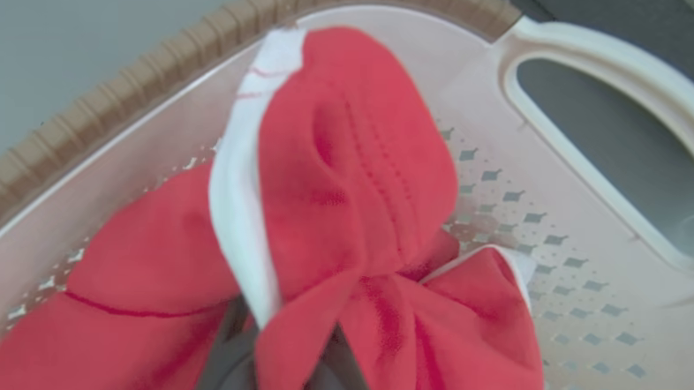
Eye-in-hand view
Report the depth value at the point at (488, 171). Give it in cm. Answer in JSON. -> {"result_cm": 16.2}
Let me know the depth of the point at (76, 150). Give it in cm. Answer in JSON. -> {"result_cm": 10.7}
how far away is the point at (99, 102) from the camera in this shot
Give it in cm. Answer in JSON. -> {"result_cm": 10.6}
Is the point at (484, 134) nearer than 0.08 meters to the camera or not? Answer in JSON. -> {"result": false}
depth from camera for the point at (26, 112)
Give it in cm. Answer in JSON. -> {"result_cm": 23.0}
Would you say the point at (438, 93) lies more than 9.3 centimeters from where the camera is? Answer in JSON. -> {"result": true}
